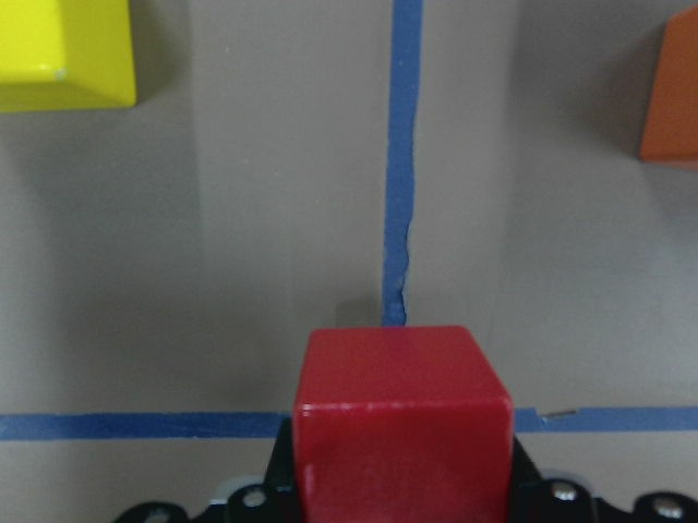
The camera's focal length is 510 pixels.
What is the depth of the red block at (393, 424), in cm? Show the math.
Physical span ~ 5.1 cm
Endpoints: (293, 424), (512, 424)
Span in pixels = 512 - 293 = 219 px
Depth = focal length * physical span / span in pixels = 510 * 5.1 / 219 = 11.9 cm
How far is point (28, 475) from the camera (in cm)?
18.2
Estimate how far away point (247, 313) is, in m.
0.177
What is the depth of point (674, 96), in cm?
16.1
